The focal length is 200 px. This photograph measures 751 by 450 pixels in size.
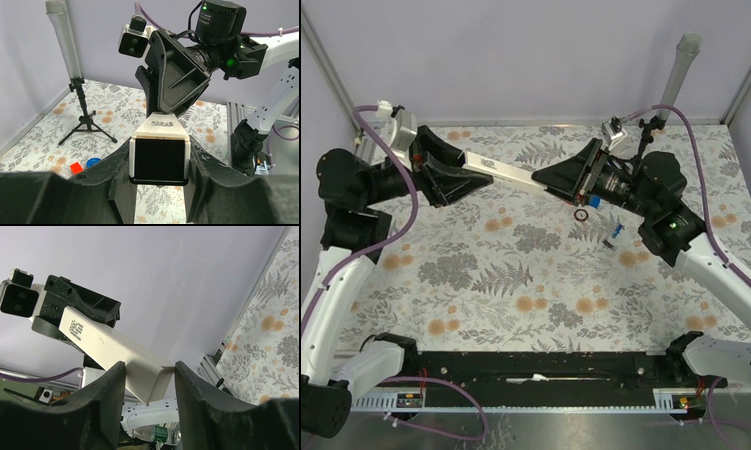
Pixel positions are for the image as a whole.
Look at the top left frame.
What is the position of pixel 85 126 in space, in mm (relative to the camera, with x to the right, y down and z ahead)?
(-234, 53, 760)

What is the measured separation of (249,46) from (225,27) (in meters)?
0.09

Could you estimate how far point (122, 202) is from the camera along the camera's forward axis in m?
0.08

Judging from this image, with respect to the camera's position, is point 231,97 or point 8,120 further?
point 231,97

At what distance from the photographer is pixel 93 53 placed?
948 mm

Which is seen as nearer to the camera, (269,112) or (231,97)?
(269,112)

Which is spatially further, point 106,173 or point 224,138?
point 224,138

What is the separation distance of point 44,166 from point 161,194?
0.36 metres

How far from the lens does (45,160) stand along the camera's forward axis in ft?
2.13

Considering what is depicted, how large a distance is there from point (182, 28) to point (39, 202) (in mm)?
821

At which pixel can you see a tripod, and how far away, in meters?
(87, 124), 0.707 meters

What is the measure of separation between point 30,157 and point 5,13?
43.4 centimetres

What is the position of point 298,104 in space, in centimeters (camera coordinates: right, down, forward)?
(64.2, -3.3, 80.8)

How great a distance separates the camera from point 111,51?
0.92m

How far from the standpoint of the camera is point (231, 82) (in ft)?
2.79

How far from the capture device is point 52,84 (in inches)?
34.50

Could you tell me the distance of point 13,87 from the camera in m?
0.69

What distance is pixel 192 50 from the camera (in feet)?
0.98
